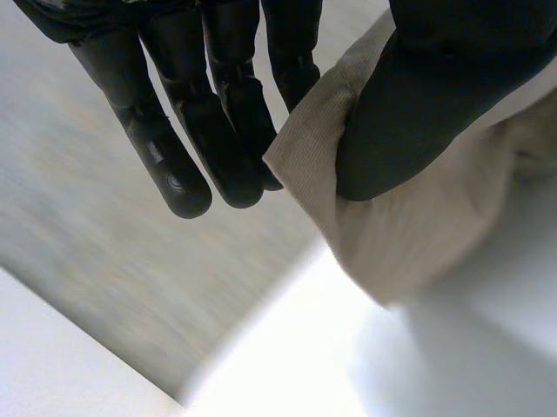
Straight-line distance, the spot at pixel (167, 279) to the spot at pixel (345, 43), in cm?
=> My estimate is 50.7cm.
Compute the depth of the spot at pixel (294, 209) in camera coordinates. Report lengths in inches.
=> Approximately 23.4in.
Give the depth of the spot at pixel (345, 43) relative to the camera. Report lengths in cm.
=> Around 58.5cm.
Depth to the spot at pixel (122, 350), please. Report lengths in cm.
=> I'd say 57.2cm.
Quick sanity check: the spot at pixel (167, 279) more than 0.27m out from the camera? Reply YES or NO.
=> YES
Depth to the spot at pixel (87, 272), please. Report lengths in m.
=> Around 0.554m.
